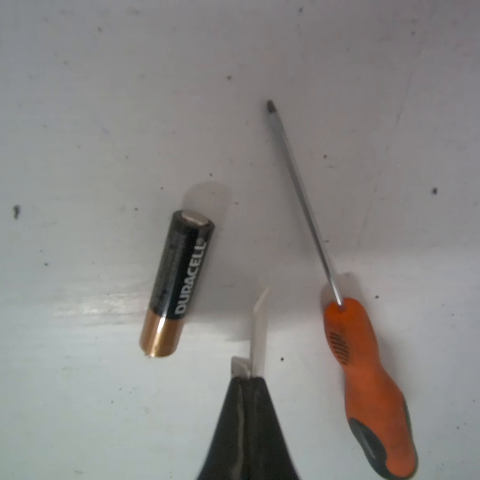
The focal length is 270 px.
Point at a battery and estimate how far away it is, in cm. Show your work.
Position in the image: (177, 287)
Endpoints: (155, 278), (194, 290)
Size in the image = √((194 - 155)² + (290 - 278)²) = 41 px
Actual size ≈ 1.3 cm
Depth = focal length · actual size / size in the image = 270 · 1.3 / 41 = 8.6 cm
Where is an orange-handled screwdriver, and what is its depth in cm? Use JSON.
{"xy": [365, 365], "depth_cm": 10.4}
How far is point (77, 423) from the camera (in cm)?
11.9
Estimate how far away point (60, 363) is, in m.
0.108
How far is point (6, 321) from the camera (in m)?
0.099
